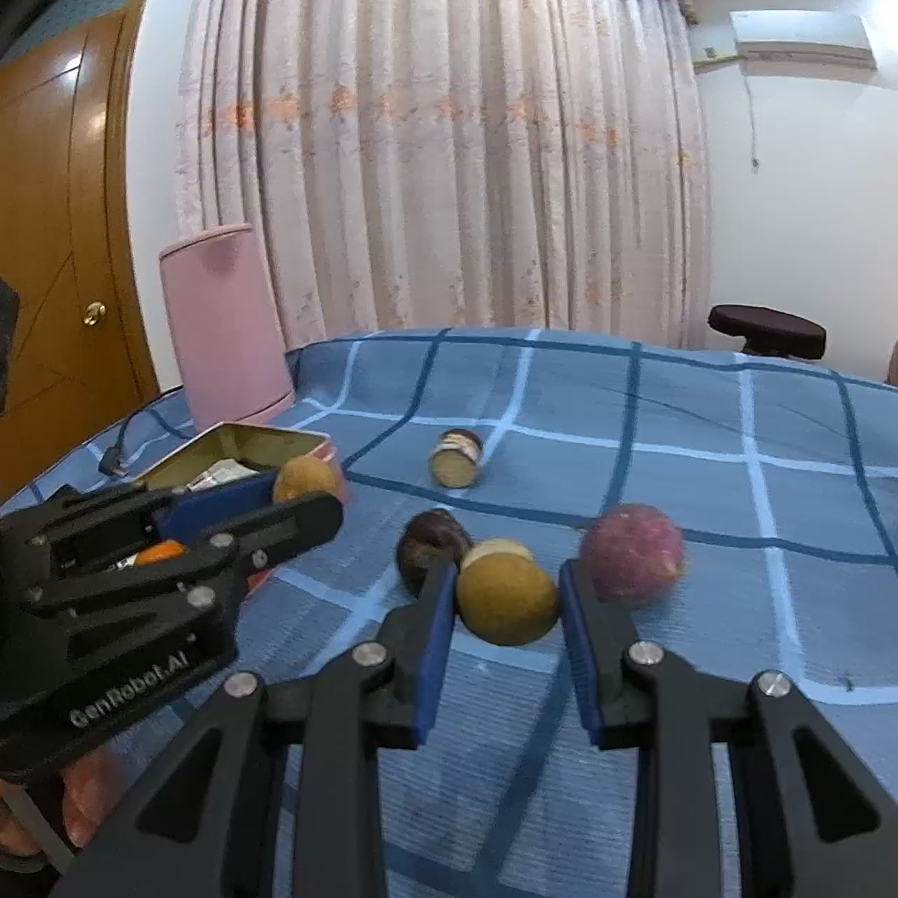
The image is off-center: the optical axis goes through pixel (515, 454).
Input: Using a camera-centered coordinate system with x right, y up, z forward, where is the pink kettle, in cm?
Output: (-29.3, 14.5, 36.9)
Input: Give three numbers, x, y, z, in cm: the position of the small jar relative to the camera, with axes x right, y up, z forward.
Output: (-3.2, 0.5, 29.2)
